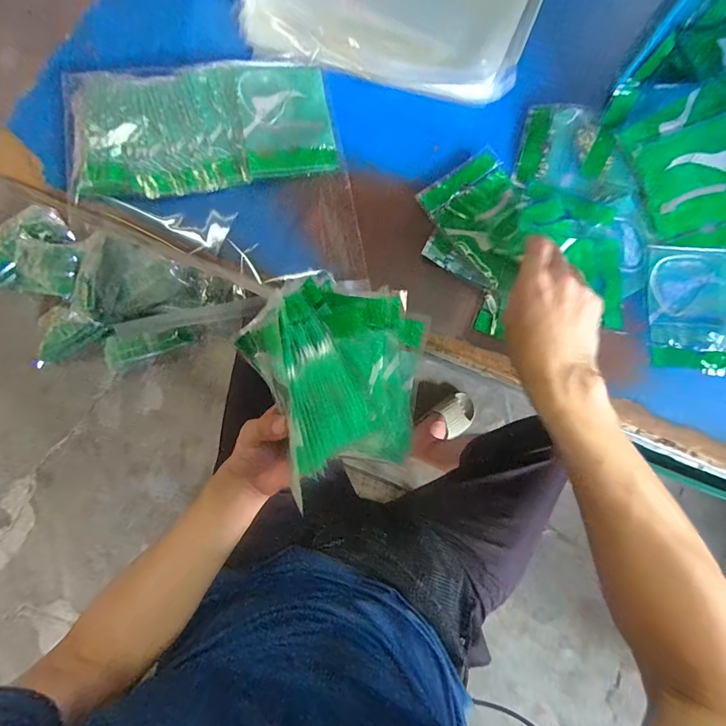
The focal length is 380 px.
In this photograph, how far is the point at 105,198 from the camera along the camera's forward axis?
0.406 meters

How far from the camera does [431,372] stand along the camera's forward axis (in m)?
1.148

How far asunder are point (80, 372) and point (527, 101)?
49.68 inches

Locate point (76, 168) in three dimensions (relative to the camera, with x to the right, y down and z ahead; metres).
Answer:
(-0.306, -0.208, 0.407)

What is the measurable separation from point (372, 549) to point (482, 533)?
167 mm

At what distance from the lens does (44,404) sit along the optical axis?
1.131m

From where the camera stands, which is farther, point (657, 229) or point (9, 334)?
point (9, 334)

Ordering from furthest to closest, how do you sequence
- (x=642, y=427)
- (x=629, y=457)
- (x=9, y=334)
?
(x=9, y=334), (x=642, y=427), (x=629, y=457)

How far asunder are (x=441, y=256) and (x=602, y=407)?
0.711ft

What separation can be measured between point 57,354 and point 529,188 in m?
1.266

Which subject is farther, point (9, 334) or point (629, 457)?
point (9, 334)

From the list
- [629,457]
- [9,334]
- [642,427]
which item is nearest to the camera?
[629,457]

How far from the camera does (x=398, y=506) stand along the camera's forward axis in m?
0.549

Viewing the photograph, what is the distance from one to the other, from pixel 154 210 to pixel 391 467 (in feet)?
3.068

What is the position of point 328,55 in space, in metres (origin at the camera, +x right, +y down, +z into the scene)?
(-0.041, -0.368, 0.455)

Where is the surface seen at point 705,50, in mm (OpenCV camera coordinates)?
(382, -349, 425)

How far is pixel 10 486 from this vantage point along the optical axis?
1.076 meters

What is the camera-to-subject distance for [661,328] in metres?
0.410

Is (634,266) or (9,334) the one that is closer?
(634,266)

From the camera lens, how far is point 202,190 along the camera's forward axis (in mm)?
419

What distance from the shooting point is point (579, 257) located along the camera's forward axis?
416 millimetres

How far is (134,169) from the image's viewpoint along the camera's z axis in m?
0.407

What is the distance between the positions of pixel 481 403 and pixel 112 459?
3.599ft
